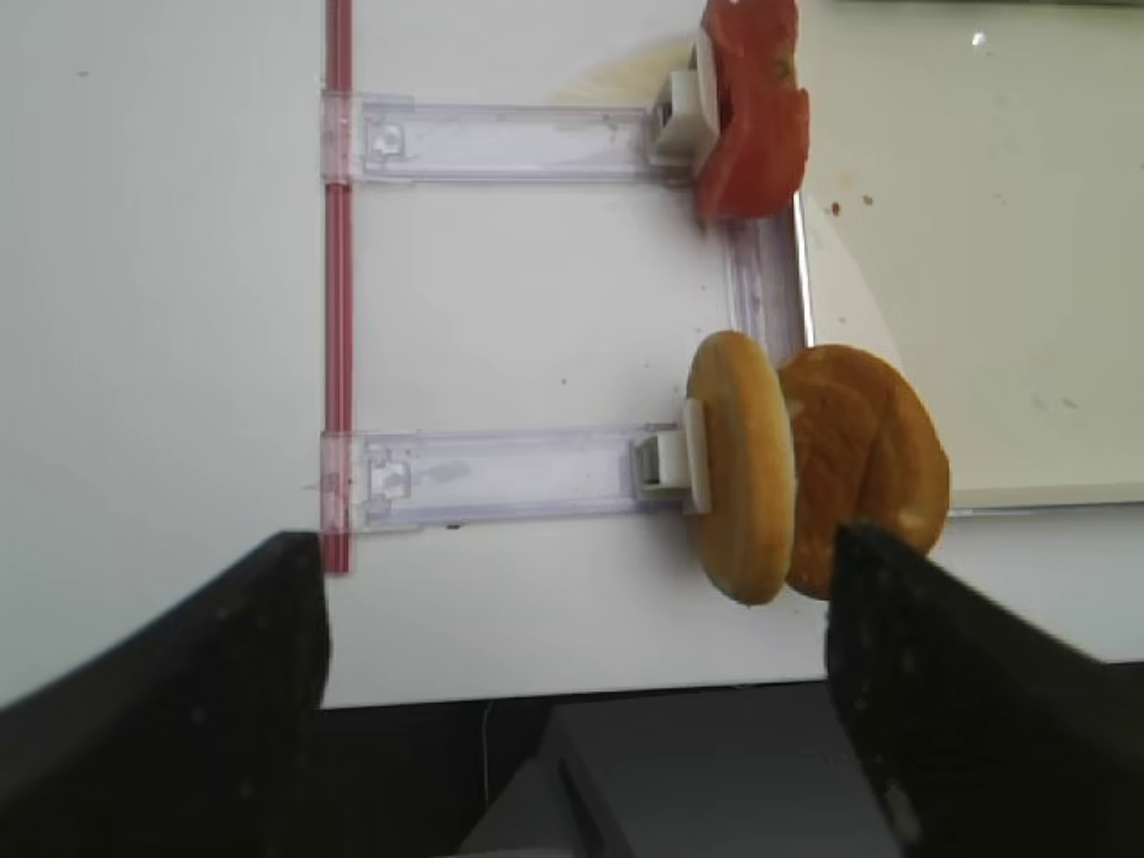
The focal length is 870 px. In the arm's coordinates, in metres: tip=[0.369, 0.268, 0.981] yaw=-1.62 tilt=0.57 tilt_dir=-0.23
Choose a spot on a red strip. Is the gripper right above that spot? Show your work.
Red strip: pixel (344, 397)
Where the gripper would land: (506, 565)
Error right in the image ≈ -0.064 m
Error up in the image ≈ 0.064 m
Image right, in the arm's axes = (cos(yaw), sin(yaw)) = (cos(-1.62), sin(-1.62)) = (-0.049, -0.999)
Image up, in the arm's axes = (-sin(yaw), cos(yaw)) = (0.999, -0.049)
Move = error right × image right + error up × image up = -0.064 × (-0.049, -0.999) + 0.064 × (0.999, -0.049) = (0.067, 0.061) m
Target = tip + move = (0.369, 0.268) + (0.067, 0.061) = (0.436, 0.329) m
Length of the move = √(0.067² + 0.061²) = 0.091 m
Lined up (within 0.02 m)? 0.091 ≥ 0.02, so no
